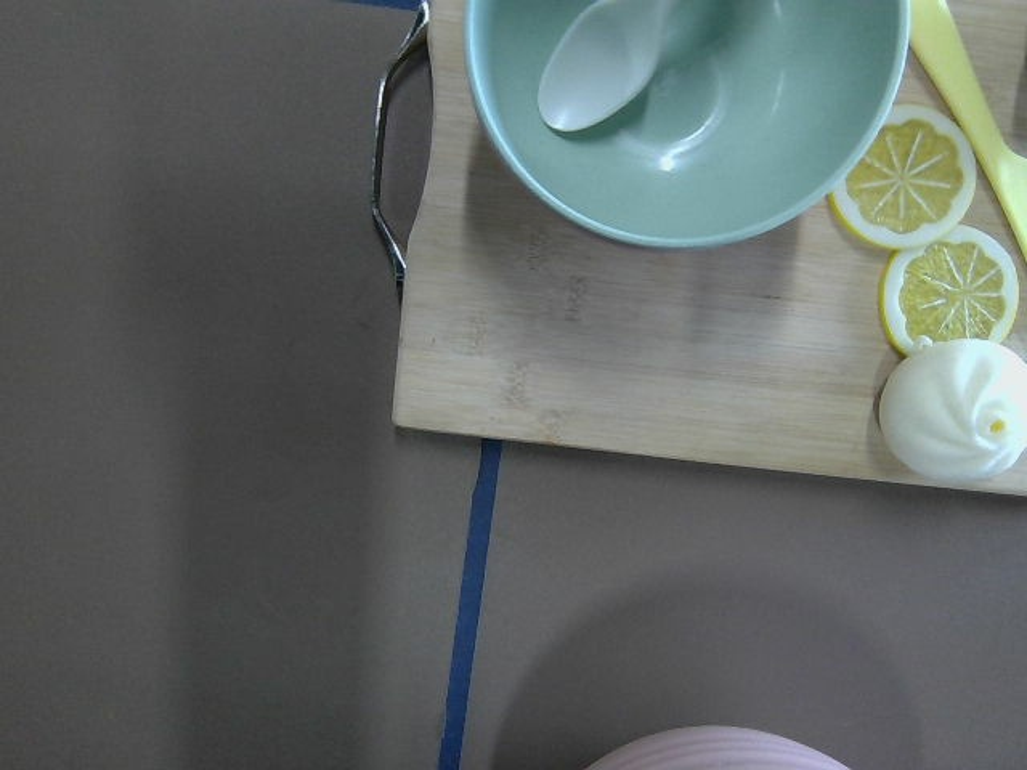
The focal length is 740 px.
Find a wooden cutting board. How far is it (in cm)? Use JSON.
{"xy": [743, 353], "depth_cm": 31.5}
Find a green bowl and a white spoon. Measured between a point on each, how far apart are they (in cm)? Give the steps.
Green bowl: at (767, 97), depth ≈ 27.0 cm
White spoon: at (600, 64), depth ≈ 26.9 cm
Difference in the image plane ≈ 6.2 cm
Depth difference = 27.0 − 26.9 = 0.1 cm
Total distance = √(difference in the image plane² + depth difference²) = √(6.2² + 0.1²) = 6.2 cm
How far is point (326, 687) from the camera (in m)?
0.340
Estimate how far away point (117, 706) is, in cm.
34.1
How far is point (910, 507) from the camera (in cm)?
33.1
